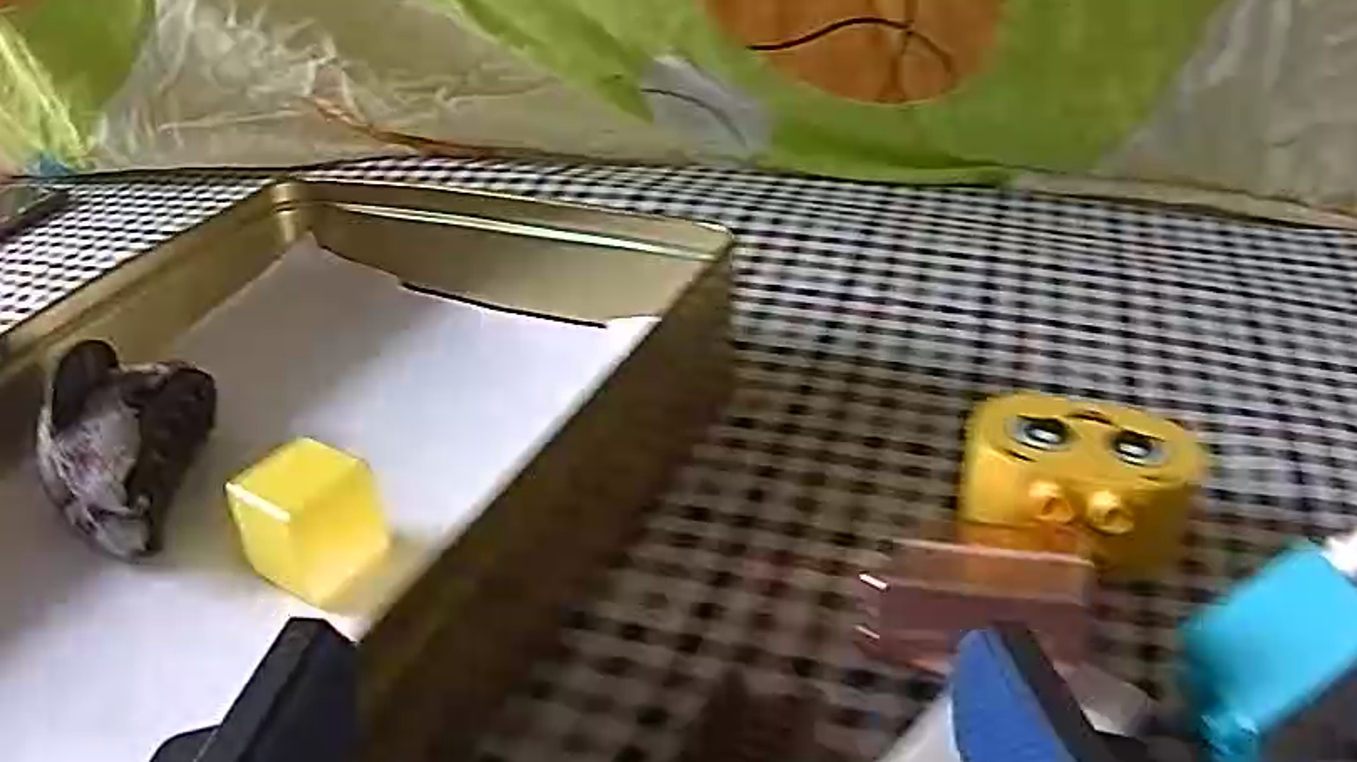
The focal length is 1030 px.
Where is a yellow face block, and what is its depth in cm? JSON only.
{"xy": [307, 513], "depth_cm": 23.7}
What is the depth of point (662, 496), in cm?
29.0
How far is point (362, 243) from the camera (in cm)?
40.2
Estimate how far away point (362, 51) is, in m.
0.528
